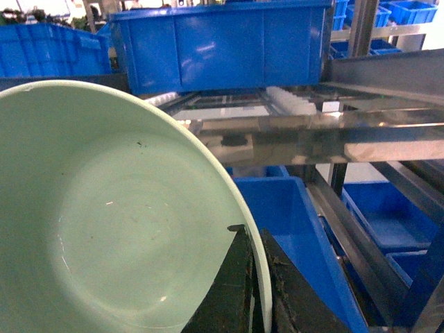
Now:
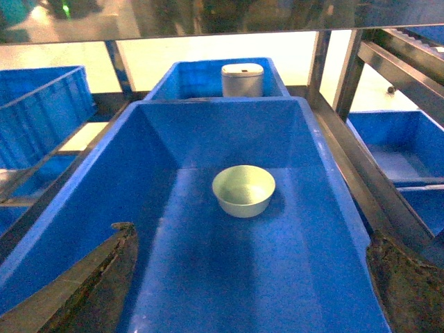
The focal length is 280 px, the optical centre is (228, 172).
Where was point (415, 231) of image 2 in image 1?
[401, 290]
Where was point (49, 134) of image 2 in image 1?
hidden
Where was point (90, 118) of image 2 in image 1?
hidden
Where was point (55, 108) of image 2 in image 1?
hidden
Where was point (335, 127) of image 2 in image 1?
[331, 199]
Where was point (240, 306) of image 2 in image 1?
out of view
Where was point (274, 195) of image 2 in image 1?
hidden
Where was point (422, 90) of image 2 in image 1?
[394, 172]
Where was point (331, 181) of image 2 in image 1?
[323, 248]
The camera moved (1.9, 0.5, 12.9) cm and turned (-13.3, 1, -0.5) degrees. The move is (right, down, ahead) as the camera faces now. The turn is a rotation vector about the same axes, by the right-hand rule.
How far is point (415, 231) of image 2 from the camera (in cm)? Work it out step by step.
Match in image 1: (401, 290)
Lens distortion: small
Corrected for the turn = (401, 290) rotated by (13.3, -1, 0.5) degrees = (383, 220)
Shift in x = 383 − 415 = -32 px
Pixels from centre = 383 − 228 = 155 px
Depth = (focal length × move right − pixels from centre × move ahead) / shift = (280 × 1.9 − 155 × 12.9) / (-32) = (532 − 1999.5) / (-32) = -1467.5 / (-32) = 45.9 cm
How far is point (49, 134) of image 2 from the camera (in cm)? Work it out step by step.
Match in image 1: hidden, so can't triangulate
Depth by eye ≈ 78.4 cm
